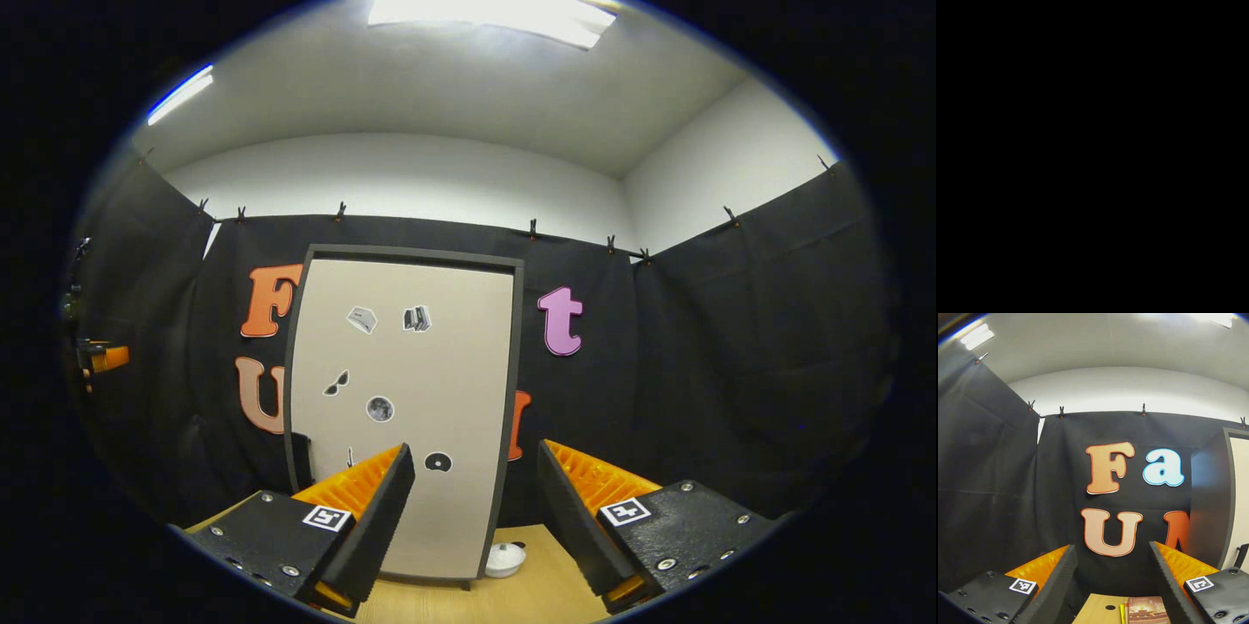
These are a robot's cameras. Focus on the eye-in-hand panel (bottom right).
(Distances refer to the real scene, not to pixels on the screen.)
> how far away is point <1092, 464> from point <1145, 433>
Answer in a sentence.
A straight line from point <1145, 433> to point <1092, 464> would be 40.6 cm long.
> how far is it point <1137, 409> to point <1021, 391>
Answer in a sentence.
Measured point to point, point <1137, 409> and point <1021, 391> are 188.5 cm apart.
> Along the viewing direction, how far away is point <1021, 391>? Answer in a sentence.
The distance between the lens and point <1021, 391> is 192.7 cm.
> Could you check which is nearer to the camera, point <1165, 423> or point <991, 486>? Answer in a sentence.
Looking at point <1165, 423> and point <991, 486>, what sits nearer the lens is point <991, 486>.
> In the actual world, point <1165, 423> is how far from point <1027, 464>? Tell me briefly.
Straight-line distance, point <1165, 423> to point <1027, 464>: 94.9 cm.
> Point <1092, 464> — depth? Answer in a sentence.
Relative to the camera, point <1092, 464> sits at a depth of 95.3 cm.
